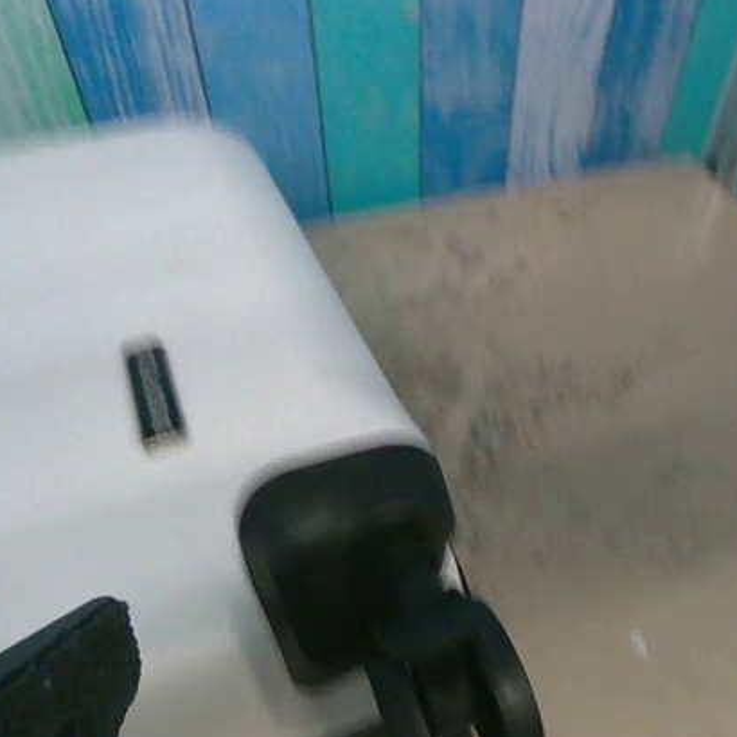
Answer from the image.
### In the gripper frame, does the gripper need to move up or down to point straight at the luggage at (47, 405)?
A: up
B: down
B: down

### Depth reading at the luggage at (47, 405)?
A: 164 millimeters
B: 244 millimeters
B: 244 millimeters

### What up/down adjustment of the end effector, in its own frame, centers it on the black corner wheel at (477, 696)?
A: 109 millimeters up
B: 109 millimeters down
B: 109 millimeters down

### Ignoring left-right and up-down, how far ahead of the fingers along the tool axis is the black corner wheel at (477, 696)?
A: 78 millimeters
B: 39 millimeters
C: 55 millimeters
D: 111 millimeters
A: 78 millimeters

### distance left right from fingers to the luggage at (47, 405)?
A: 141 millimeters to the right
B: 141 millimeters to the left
B: 141 millimeters to the left

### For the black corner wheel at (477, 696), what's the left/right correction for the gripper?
9 millimeters to the right

